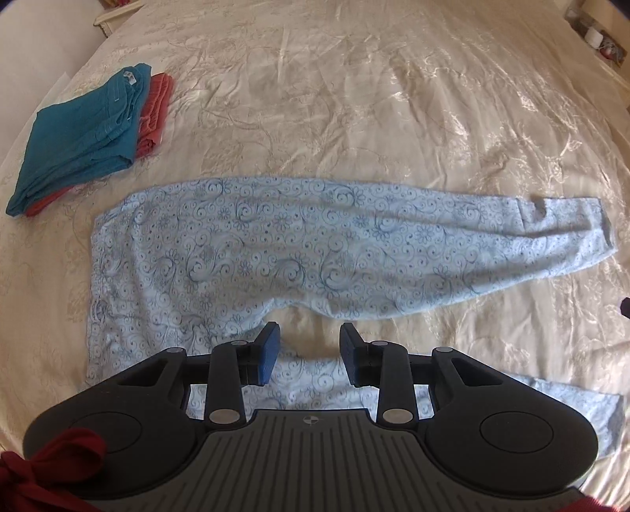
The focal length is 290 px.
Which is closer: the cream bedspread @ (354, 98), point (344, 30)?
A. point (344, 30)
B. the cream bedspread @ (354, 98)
B. the cream bedspread @ (354, 98)
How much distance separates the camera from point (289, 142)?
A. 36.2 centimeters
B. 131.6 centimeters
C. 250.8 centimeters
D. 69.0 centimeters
A. 36.2 centimeters
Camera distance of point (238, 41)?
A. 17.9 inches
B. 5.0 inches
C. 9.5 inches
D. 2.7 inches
A. 17.9 inches
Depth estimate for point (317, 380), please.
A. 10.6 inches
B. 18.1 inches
A. 10.6 inches
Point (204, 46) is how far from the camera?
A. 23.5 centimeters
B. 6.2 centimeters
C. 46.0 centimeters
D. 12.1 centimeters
C. 46.0 centimeters
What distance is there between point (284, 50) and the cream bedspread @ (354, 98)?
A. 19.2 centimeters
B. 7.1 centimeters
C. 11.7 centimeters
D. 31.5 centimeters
A. 19.2 centimeters
